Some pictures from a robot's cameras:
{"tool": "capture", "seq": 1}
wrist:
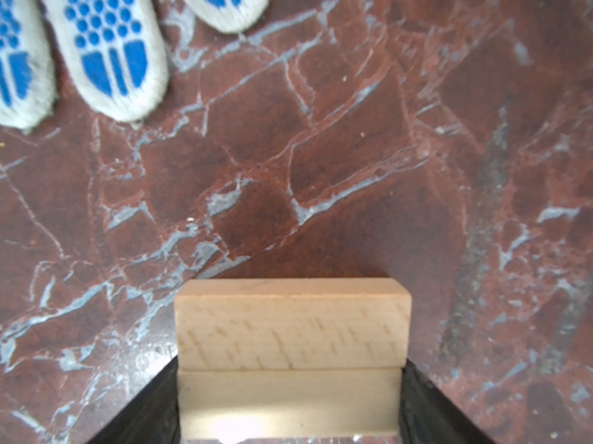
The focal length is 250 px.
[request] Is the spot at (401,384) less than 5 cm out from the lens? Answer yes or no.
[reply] no
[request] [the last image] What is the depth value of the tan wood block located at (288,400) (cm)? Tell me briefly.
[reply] 8.1 cm or so.
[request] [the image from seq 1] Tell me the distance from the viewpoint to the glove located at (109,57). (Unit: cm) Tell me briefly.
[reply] Depth: 7.3 cm.
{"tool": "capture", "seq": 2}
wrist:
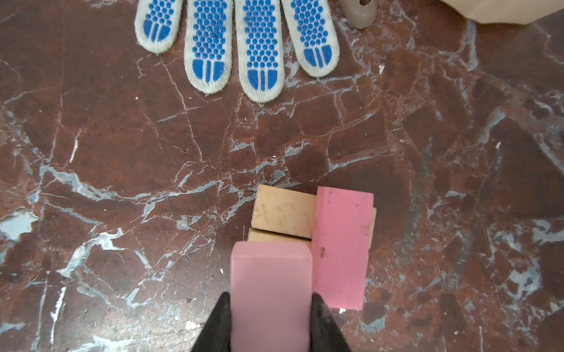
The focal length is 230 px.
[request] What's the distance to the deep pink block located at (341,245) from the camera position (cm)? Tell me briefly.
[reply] Estimated at 13.0 cm.
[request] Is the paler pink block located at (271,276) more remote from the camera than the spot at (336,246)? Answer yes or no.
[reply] no
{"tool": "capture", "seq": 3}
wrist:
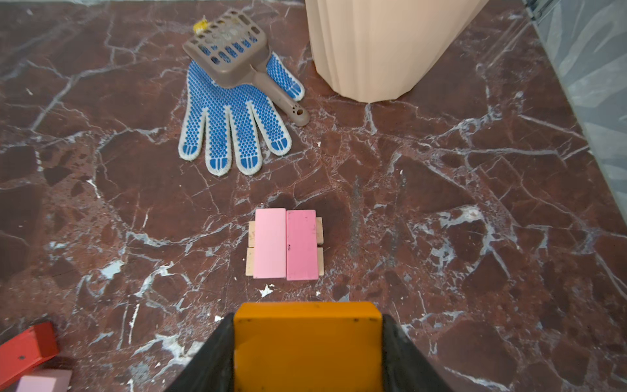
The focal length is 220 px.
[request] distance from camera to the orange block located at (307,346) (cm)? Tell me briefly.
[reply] Somewhere near 8.5 cm.
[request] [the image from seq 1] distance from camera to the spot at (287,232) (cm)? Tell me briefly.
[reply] Depth: 9.0 cm.
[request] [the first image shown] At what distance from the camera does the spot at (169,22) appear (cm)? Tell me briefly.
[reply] Approximately 7.7 cm.
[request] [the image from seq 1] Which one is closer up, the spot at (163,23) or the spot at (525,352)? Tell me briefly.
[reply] Looks like the spot at (163,23).
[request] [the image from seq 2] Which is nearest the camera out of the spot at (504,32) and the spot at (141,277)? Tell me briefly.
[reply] The spot at (141,277) is closer to the camera.
